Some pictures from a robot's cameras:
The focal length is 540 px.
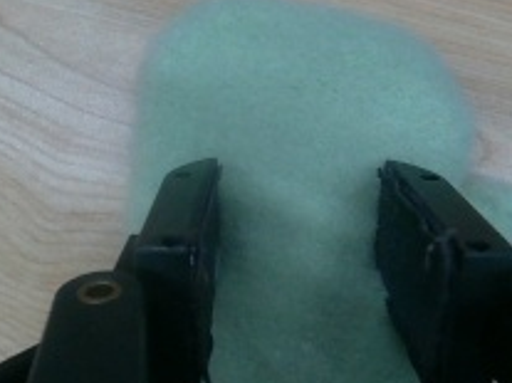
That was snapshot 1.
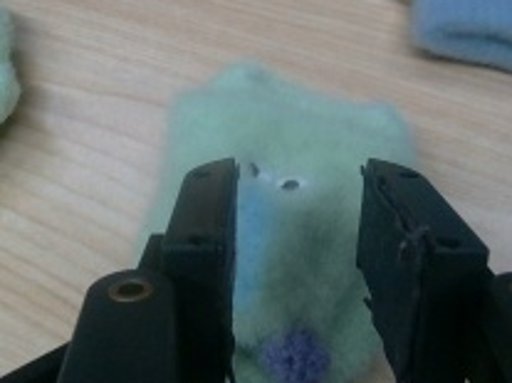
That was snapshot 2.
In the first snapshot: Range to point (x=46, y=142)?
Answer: 125 millimeters or so.
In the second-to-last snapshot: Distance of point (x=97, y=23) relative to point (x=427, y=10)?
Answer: roughly 84 millimeters
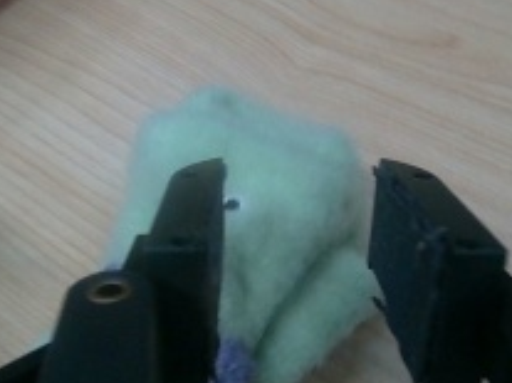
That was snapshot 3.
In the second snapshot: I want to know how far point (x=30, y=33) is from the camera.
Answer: Around 199 millimeters.
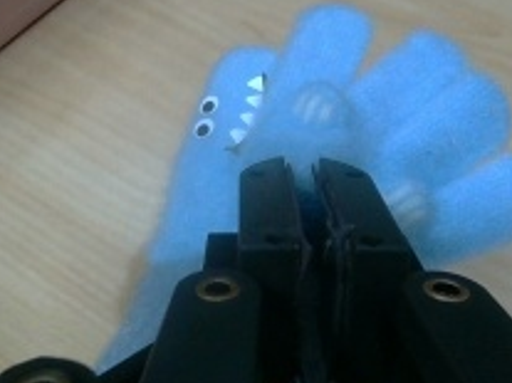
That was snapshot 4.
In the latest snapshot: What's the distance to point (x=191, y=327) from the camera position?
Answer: 63 millimeters, roughly.
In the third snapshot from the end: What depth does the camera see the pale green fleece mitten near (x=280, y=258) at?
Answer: Its depth is about 115 millimeters.
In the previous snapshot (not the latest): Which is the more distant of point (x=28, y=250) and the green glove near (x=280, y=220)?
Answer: Point (x=28, y=250) sits farther back.
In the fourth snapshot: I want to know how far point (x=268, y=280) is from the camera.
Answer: Depth: 76 millimeters.
